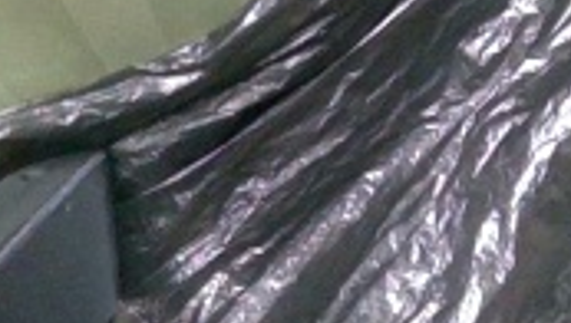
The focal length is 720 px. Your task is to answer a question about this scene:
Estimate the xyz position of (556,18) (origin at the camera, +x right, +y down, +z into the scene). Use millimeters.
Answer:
(39, -20, 99)

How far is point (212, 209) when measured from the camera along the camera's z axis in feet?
0.315

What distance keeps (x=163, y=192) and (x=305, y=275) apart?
0.85 inches

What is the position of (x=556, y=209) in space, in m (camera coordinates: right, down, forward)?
(0.036, 0.006, 0.092)

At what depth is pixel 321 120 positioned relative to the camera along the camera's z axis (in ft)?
0.320

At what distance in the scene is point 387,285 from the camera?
0.093 meters

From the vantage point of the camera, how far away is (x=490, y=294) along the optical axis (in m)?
0.091

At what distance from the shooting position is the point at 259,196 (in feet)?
0.316

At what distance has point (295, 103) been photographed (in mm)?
98

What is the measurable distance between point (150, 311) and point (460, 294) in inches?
1.57

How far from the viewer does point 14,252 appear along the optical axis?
0.233 feet

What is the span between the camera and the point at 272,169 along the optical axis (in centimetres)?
9.7

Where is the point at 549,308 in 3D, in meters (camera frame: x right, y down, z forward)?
(0.033, 0.019, 0.089)

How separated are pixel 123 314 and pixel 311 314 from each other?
0.024 metres

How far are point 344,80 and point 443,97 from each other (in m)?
0.014

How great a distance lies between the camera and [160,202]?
96 millimetres
